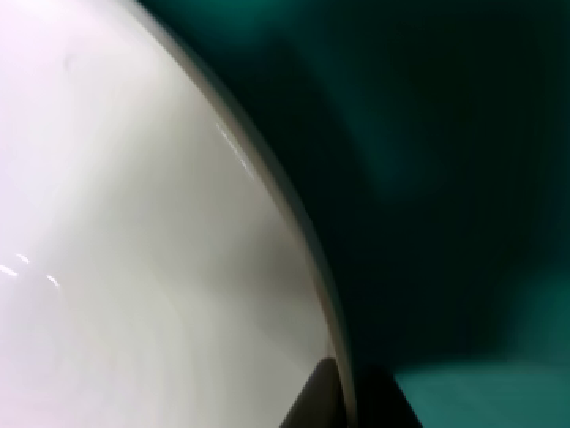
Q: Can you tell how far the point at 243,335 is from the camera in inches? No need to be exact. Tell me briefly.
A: It's roughly 4 inches from the lens.
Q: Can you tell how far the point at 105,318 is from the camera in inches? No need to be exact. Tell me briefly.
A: It's roughly 5 inches from the lens.
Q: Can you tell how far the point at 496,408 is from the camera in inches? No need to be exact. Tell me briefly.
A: It's roughly 4 inches from the lens.
